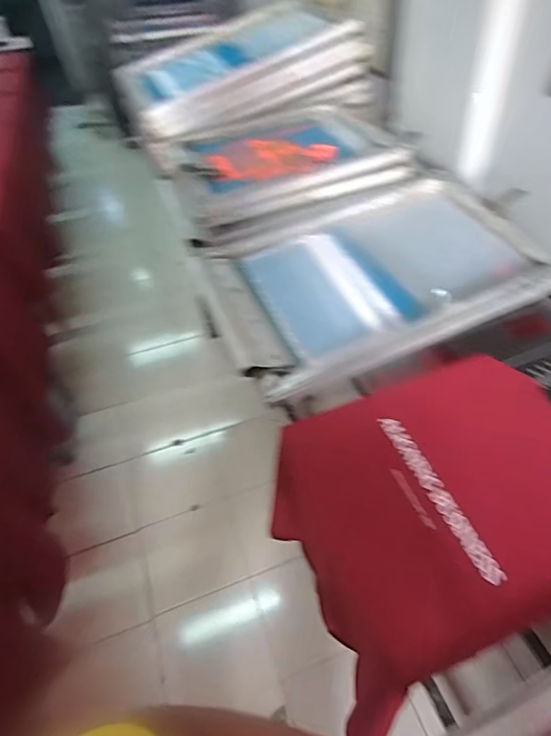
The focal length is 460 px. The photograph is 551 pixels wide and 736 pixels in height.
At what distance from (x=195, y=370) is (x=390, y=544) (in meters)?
1.45

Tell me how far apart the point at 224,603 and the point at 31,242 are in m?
1.63

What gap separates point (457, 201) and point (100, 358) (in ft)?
5.02

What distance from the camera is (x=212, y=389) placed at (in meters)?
1.97

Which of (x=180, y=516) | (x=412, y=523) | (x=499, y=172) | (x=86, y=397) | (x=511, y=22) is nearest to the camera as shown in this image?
(x=412, y=523)

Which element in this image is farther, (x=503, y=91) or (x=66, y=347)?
(x=66, y=347)

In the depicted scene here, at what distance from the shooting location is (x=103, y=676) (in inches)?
47.79

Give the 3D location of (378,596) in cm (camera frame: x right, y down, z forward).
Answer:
(15.4, 33.9, 66.3)

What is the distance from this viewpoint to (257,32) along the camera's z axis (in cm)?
154.1

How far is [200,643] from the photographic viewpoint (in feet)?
4.18

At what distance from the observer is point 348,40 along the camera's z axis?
1329 mm

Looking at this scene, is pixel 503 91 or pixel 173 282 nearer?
pixel 503 91

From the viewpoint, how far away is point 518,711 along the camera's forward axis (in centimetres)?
44.3

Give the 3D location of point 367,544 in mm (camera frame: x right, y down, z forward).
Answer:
(143, 271, 688)

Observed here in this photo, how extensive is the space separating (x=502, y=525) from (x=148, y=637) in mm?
1089

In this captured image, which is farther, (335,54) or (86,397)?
(86,397)

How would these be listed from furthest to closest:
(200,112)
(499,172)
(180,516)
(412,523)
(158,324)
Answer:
(158,324), (180,516), (200,112), (499,172), (412,523)

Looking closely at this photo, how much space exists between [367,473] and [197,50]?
58.66 inches

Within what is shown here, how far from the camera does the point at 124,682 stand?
1210 mm

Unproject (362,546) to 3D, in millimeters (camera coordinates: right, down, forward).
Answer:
(136, 277, 698)

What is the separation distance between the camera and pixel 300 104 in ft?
4.56

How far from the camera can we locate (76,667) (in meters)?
1.22

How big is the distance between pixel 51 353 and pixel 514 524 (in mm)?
1829
